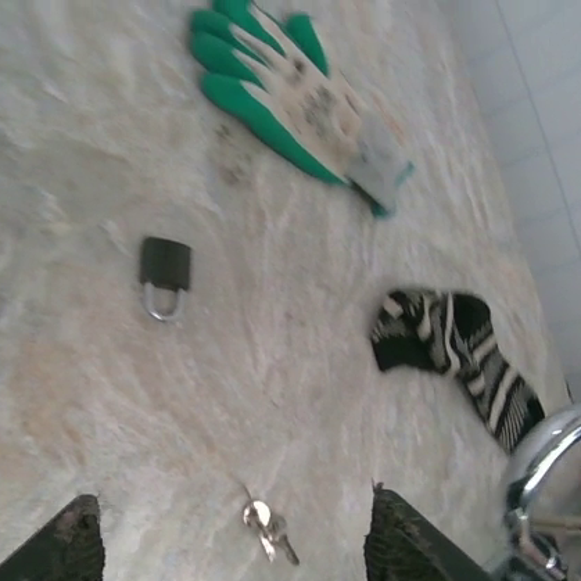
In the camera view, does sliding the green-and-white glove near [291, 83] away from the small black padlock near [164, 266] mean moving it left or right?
right

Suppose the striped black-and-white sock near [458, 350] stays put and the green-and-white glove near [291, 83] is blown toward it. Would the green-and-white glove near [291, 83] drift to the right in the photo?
yes

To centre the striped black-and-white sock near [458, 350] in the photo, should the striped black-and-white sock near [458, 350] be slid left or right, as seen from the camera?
left

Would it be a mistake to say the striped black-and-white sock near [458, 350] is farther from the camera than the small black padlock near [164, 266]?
no

